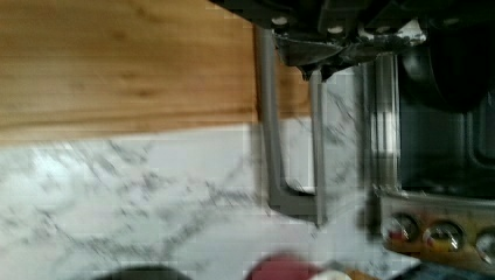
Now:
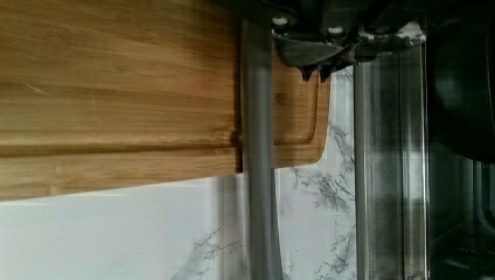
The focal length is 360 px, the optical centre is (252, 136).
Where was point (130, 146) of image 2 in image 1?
[206, 109]
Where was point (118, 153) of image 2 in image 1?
[201, 113]
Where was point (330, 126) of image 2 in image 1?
[330, 94]
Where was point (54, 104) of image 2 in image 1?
[175, 94]
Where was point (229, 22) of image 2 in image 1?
[250, 44]
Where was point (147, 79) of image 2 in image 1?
[211, 79]
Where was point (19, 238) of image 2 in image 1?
[165, 149]
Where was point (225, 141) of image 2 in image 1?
[251, 105]
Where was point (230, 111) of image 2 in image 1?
[253, 90]
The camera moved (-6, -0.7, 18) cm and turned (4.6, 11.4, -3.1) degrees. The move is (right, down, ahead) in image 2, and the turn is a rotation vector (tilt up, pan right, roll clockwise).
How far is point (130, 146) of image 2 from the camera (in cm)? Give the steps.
Match in image 1: (206, 109)
Lens distortion: small
Corrected for the turn = (206, 109) rotated by (-4.6, -11.4, 3.1) degrees = (131, 133)
Disparity in y = 133 - 146 = -13 px
Pixels from centre = 133 - 136 = -3 px
Depth = (focal length * move down - pixels from centre * move ahead) / disparity = (360 * (-0.7) - (-3) * 18) / (-13) = (-252 - (-54)) / (-13) = -198 / (-13) = 15.2 cm
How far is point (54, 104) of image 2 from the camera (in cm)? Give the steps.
Match in image 1: (175, 94)
Lens distortion: small
Corrected for the turn = (175, 94) rotated by (-4.6, -11.4, 3.1) degrees = (98, 115)
Disparity in x = 98 - 54 = 44 px
Pixels from centre = 98 - 252 = -154 px
Depth = (focal length * move right - pixels from centre * move ahead) / disparity = (360 * (-6) - (-154) * 18) / 44 = (-2160 - (-2772)) / 44 = 612 / 44 = 13.9 cm
